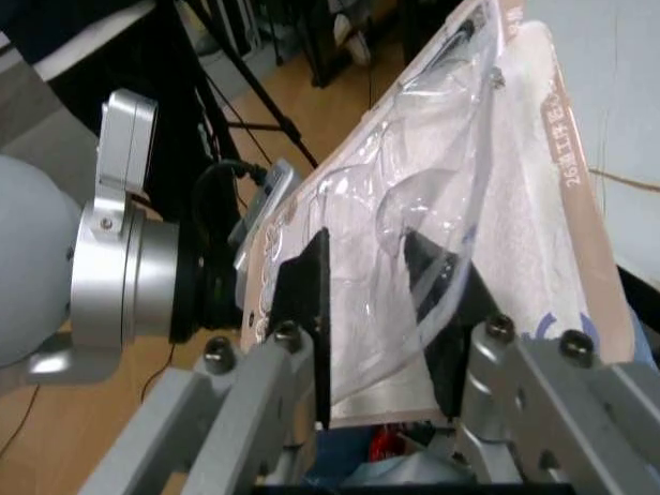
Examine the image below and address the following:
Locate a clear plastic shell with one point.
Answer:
(420, 223)

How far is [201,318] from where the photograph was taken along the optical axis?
233 millimetres

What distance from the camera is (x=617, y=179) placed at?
10.56 inches

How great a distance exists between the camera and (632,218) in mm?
247

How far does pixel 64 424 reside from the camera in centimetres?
132.4

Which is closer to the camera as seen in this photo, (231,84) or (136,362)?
(136,362)

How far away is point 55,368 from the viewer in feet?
0.704

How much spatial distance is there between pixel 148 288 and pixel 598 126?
37.2 cm

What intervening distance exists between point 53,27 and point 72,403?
1.220 metres

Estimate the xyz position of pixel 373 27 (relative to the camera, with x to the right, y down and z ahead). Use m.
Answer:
(0.262, -0.996, 2.099)

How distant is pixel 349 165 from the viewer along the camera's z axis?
17.7cm

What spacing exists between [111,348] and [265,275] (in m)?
0.105

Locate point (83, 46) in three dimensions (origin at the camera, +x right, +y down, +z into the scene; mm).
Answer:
(-429, -261, 600)

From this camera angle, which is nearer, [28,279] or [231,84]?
[28,279]

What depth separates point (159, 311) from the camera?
21.6 cm

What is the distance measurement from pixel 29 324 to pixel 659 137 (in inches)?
17.75

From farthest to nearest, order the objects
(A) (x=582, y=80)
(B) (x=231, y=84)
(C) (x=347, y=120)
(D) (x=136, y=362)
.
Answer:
1. (B) (x=231, y=84)
2. (C) (x=347, y=120)
3. (D) (x=136, y=362)
4. (A) (x=582, y=80)

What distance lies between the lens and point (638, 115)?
11.64 inches
